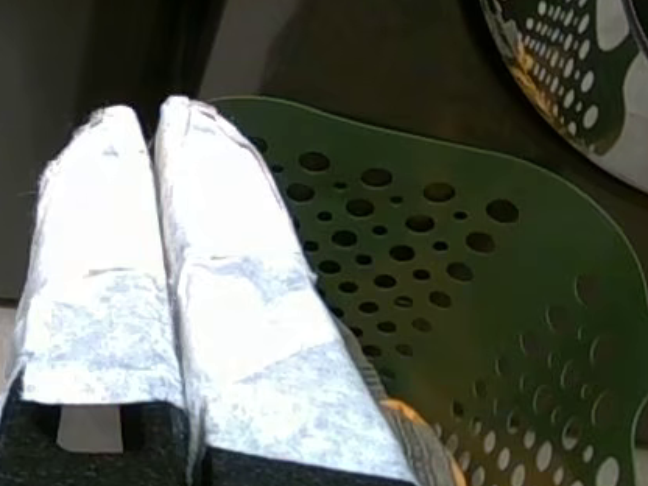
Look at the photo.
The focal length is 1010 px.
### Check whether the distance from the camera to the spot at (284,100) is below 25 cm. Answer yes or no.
no

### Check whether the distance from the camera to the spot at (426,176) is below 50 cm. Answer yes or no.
no

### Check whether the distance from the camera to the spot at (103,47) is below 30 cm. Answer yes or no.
no

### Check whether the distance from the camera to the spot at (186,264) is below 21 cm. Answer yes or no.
yes

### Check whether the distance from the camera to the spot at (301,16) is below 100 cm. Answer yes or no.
yes

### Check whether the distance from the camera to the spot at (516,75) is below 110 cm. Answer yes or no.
yes

